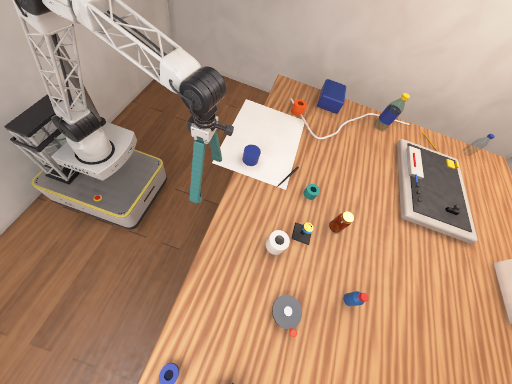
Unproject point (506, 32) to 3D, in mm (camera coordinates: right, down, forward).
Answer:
(1944, -1238, 1762)

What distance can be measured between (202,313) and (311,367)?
0.45 metres

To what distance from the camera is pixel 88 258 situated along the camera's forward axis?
1.53 meters

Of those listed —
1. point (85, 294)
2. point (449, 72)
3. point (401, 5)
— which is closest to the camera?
point (85, 294)

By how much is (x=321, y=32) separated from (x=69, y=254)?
2.73 meters

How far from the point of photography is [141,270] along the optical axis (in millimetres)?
1558

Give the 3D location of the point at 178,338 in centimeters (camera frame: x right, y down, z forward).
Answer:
(-27.6, 52.1, 80.8)

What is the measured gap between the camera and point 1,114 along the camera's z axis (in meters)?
1.28

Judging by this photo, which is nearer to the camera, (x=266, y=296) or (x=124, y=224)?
(x=266, y=296)

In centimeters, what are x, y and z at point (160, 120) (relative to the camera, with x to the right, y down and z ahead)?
(-94.5, -70.7, 224.6)

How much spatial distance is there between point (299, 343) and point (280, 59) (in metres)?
2.53

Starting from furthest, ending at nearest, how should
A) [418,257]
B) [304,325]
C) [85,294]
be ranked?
[85,294] → [418,257] → [304,325]

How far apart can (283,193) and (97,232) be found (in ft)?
4.53

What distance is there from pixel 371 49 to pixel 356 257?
2.02m

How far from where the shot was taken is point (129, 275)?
153.0 centimetres

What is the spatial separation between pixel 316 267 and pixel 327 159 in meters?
0.66

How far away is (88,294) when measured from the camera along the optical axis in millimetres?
1435

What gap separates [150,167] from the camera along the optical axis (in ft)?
5.41

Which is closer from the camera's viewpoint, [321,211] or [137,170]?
[321,211]

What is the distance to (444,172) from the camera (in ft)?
4.69

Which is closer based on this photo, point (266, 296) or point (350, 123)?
point (266, 296)

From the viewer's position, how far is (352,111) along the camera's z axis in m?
1.67

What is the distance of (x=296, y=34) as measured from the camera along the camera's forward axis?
2191 mm
